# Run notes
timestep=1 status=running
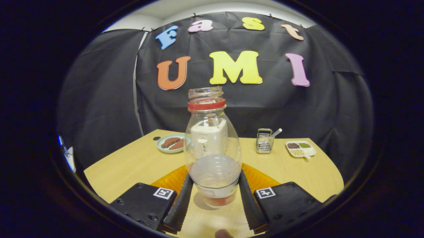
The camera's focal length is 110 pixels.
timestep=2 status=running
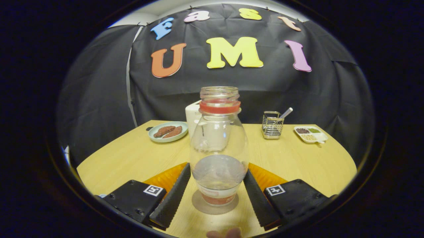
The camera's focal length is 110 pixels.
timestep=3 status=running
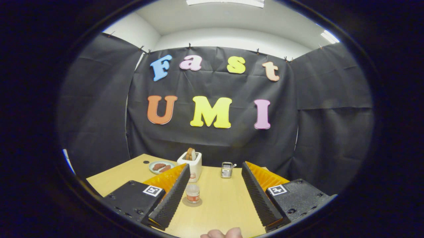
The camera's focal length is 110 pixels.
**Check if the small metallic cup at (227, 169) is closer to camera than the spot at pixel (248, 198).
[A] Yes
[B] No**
[B]

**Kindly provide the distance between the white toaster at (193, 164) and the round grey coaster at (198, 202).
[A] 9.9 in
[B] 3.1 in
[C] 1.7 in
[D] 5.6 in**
[A]

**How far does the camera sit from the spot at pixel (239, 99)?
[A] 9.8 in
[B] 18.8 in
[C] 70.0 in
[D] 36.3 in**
[D]

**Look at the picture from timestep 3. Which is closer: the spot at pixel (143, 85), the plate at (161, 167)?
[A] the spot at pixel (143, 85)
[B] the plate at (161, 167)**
[B]

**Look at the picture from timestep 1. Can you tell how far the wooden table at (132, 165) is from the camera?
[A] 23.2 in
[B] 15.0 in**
[B]

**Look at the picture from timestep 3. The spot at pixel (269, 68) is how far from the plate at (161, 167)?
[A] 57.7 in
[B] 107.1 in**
[A]

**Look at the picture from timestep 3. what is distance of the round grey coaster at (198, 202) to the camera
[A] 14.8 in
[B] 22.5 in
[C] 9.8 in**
[A]

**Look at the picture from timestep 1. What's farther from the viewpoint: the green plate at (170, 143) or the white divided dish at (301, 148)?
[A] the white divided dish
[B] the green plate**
[B]

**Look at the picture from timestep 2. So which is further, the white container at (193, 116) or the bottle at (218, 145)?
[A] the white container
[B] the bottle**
[A]

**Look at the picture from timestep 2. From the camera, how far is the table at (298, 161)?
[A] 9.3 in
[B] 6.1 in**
[A]

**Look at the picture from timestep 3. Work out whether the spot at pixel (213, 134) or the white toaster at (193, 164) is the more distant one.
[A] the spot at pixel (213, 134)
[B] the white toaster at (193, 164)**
[A]

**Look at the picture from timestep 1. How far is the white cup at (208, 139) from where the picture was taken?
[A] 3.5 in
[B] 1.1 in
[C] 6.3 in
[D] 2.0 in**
[A]

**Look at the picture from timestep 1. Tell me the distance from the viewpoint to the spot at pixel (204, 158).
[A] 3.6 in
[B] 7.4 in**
[A]

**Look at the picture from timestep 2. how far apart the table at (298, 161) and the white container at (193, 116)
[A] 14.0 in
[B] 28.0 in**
[A]

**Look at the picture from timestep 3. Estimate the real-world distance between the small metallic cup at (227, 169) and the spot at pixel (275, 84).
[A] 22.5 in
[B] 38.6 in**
[B]

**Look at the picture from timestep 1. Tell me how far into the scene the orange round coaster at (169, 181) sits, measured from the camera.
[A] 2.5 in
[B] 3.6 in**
[B]

